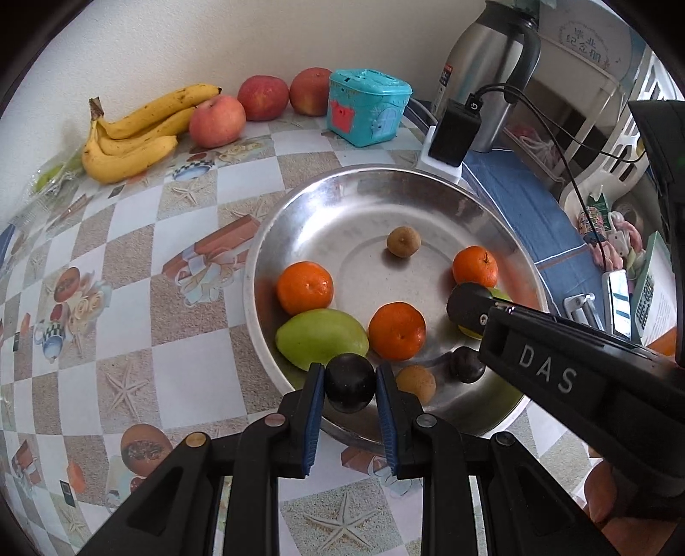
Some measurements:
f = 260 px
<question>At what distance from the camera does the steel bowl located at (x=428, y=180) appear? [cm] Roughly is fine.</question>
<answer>Roughly 22 cm.</answer>
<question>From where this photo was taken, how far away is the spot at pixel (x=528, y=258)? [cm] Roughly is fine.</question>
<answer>Roughly 19 cm from the viewpoint.</answer>
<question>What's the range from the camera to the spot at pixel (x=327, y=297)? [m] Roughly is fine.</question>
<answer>About 0.16 m from the camera.</answer>
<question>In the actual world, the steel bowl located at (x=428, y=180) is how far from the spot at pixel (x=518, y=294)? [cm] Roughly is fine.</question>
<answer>My estimate is 13 cm.</answer>
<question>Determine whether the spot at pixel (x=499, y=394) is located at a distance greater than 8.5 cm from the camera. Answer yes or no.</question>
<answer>Yes</answer>
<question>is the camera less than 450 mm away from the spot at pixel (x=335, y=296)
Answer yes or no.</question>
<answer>Yes</answer>
